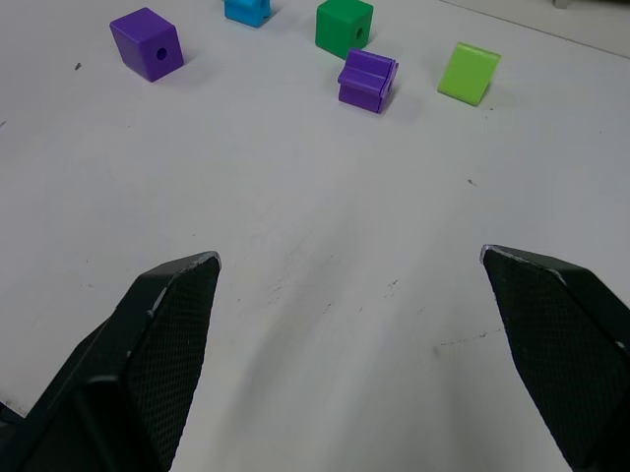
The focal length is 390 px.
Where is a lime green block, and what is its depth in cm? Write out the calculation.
Position in the image: (467, 78)
Edges: (448, 64), (489, 82)
Size in the image = √((489 - 448)² + (82 - 64)²) = 45 px
True size ≈ 2.8 cm
Distance = focal length × true size / size in the image = 390 × 2.8 / 45 = 24.3 cm
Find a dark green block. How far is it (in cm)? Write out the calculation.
Position in the image: (345, 20)
Edges: (316, 27), (369, 30)
Size in the image = √((369 - 316)² + (30 - 27)²) = 53 px
True size ≈ 3.7 cm
Distance = focal length × true size / size in the image = 390 × 3.7 / 53 = 27.2 cm
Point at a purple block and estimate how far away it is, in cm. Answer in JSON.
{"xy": [145, 38], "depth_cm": 22.9}
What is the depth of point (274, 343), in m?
0.162
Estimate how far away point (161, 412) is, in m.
0.066
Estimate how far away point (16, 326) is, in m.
0.161
